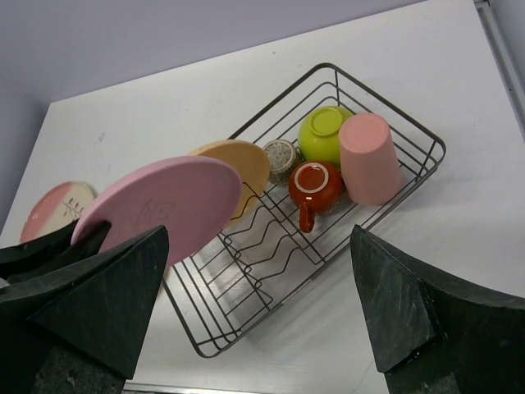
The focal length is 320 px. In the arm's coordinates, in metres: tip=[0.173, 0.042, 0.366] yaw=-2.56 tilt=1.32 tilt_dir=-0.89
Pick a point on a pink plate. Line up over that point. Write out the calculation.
Pink plate: at (189, 194)
Where the gripper would land: (351, 307)
Offset right in the image ≈ -0.150 m
Offset up in the image ≈ 0.110 m
Image right, in the arm's axes = (cos(yaw), sin(yaw)) = (cos(-2.56), sin(-2.56)) = (-0.836, -0.549)
Image up, in the arm's axes = (-sin(yaw), cos(yaw)) = (0.549, -0.836)
Move = offset right × image right + offset up × image up = -0.150 × (-0.836, -0.549) + 0.110 × (0.549, -0.836) = (0.186, -0.010) m
Target = tip + move = (0.173, 0.042) + (0.186, -0.010) = (0.359, 0.032) m
Length of the move = √(0.186² + (-0.010)²) = 0.186 m
Lined up to begin with (within 0.02 m)? 0.186 ≥ 0.02, so no
